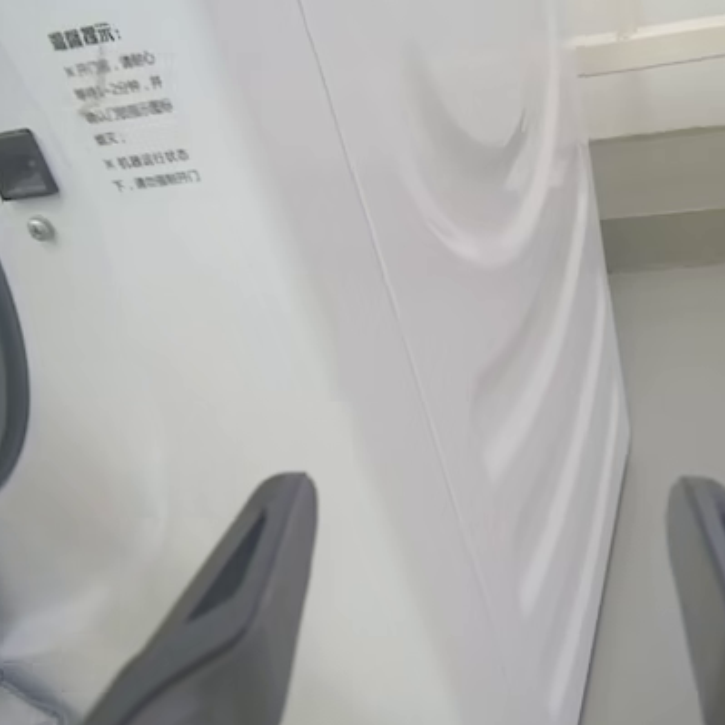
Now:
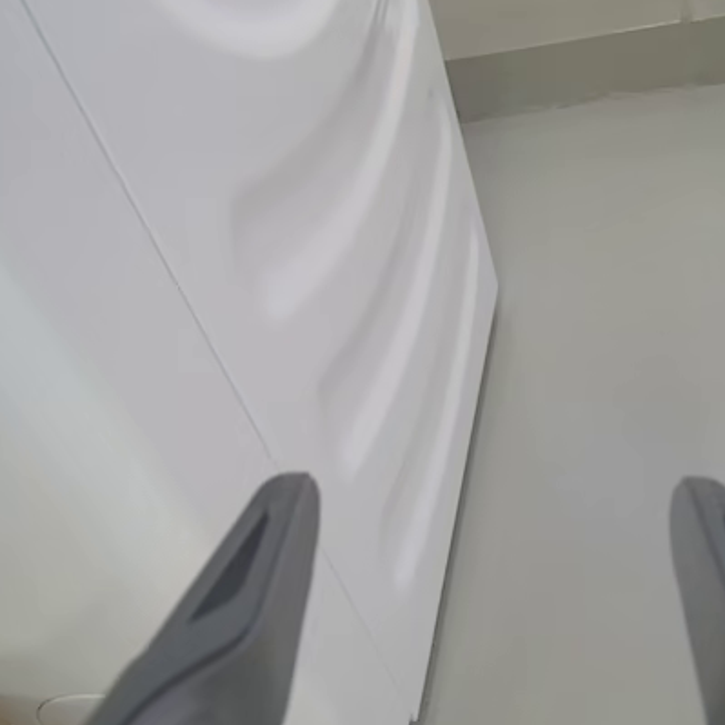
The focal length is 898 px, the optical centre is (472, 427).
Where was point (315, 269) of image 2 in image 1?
[516, 434]
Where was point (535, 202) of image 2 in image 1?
[661, 354]
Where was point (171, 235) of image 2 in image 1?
[439, 418]
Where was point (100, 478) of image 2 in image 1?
[375, 611]
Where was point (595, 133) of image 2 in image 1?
[718, 292]
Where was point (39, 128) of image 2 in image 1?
[380, 349]
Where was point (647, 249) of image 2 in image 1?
out of view
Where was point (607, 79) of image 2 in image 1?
out of view
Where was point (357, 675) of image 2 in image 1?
out of view
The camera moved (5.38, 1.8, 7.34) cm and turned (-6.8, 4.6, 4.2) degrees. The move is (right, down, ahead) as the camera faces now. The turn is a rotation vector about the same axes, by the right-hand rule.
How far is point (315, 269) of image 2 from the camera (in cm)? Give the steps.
In image 1: (516, 434)
Lens distortion: small
With the camera's turn undone = (516, 434) rotated by (6.8, -4.6, -4.2) degrees = (440, 326)
Shift in x = 440 - 315 = 125 px
Pixels from centre = 440 - 472 = -32 px
Depth = (focal length * move right - pixels from centre * move ahead) / shift = (898 * 5.38 - (-32) * 7.34) / 125 = (4831.24 - (-234.88)) / 125 = 5066.12 / 125 = 40.5 cm
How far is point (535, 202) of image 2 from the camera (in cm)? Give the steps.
In image 1: (661, 354)
Lens distortion: small
With the camera's turn undone = (661, 354) rotated by (6.8, -4.6, -4.2) degrees = (580, 236)
Shift in x = 580 - 535 = 45 px
Pixels from centre = 580 - 472 = 108 px
Depth = (focal length * move right - pixels from centre * move ahead) / shift = (898 * 5.38 - 108 * 7.34) / 45 = (4831.24 - 792.72) / 45 = 4038.52 / 45 = 89.7 cm
